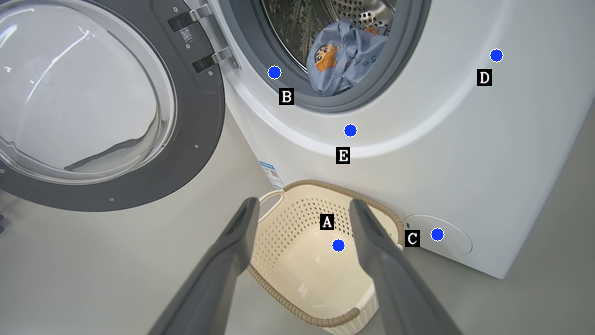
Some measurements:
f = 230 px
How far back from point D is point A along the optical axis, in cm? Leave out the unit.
31.6
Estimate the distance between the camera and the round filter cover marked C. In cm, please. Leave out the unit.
33.8
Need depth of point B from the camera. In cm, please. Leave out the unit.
38.8
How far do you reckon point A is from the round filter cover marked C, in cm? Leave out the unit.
20.3
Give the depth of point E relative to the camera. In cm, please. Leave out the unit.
34.5
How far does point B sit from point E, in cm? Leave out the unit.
16.4
